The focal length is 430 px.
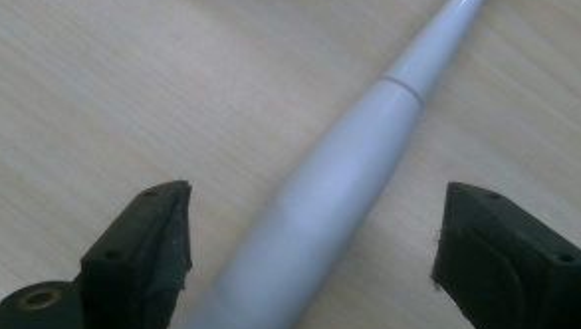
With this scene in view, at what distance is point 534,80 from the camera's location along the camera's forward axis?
15.4cm

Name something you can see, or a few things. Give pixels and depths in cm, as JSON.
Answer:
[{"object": "toothbrush handle", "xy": [332, 201], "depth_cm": 13.1}]

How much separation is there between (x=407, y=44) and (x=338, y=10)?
0.027 m

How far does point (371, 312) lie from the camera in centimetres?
13.5

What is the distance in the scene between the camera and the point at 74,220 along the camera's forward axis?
13.0 cm

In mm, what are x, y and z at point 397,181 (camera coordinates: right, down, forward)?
(35, 6, 143)

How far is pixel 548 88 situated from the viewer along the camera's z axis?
154 mm

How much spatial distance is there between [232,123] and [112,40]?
49 mm

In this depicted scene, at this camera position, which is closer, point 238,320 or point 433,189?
point 238,320

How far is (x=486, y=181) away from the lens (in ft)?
0.481

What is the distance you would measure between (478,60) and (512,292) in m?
0.102

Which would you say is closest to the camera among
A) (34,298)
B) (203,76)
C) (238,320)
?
(34,298)

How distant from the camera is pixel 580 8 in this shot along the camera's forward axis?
0.161 meters

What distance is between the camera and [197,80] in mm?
142

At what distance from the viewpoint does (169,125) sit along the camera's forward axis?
5.44 inches

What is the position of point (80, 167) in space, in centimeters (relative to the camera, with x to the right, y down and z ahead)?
(-6.6, 0.1, 13.3)

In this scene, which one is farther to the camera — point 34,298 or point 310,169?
point 310,169

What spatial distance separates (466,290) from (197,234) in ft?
0.262
